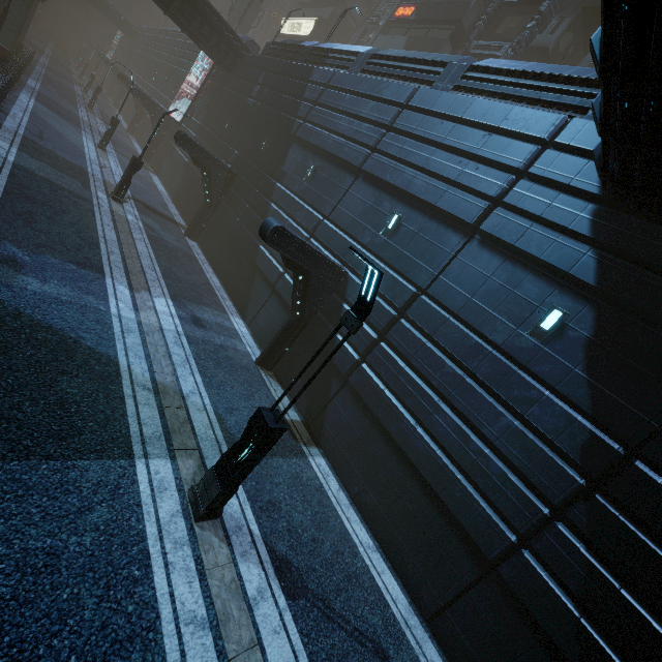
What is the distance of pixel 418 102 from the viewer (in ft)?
40.3

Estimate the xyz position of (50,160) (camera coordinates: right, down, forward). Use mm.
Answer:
(-13515, -8189, 15930)

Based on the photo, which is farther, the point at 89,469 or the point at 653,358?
the point at 653,358

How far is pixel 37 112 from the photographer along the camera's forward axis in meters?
21.2

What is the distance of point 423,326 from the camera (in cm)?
969

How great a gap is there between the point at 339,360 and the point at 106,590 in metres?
7.91

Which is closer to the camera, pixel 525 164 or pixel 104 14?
pixel 525 164

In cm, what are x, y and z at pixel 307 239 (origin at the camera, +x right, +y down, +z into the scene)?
(-100, -393, 1420)

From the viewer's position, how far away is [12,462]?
504 cm

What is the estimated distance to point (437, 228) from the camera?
1057 cm

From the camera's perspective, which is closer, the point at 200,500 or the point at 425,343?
the point at 200,500

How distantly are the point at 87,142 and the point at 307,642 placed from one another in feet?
101

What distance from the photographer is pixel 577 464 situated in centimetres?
679

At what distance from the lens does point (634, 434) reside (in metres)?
6.52

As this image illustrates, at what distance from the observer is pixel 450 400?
340 inches

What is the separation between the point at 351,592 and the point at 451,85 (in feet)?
52.4

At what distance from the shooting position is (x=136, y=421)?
7.10 metres

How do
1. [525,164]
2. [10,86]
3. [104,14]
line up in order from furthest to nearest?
[104,14], [10,86], [525,164]

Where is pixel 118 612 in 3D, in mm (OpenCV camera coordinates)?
(-2857, 3789, 4449)

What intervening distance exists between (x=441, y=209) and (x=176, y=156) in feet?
85.2

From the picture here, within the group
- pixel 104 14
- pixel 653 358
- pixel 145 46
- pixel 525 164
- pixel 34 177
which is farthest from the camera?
pixel 104 14

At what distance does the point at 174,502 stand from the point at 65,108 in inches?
1424

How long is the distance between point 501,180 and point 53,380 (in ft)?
39.4
